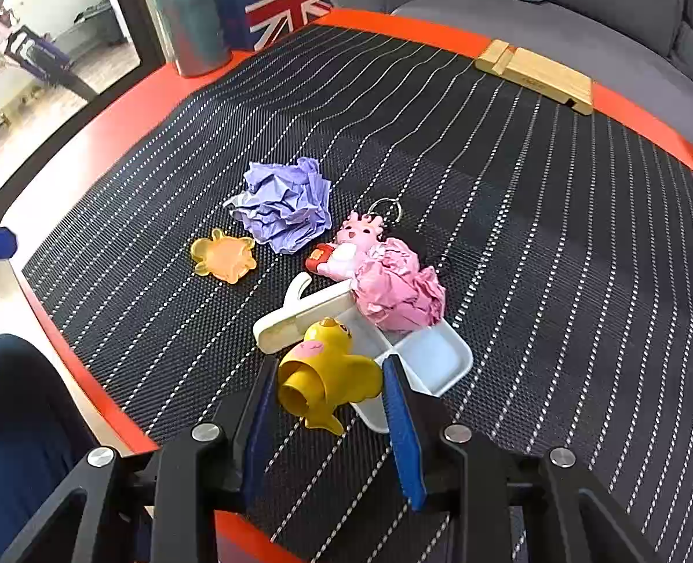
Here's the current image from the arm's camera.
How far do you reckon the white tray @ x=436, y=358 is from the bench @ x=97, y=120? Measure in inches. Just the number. 17
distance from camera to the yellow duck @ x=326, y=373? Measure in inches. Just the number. 4
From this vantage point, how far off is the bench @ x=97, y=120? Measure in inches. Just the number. 12
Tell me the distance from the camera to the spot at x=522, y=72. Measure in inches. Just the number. 11
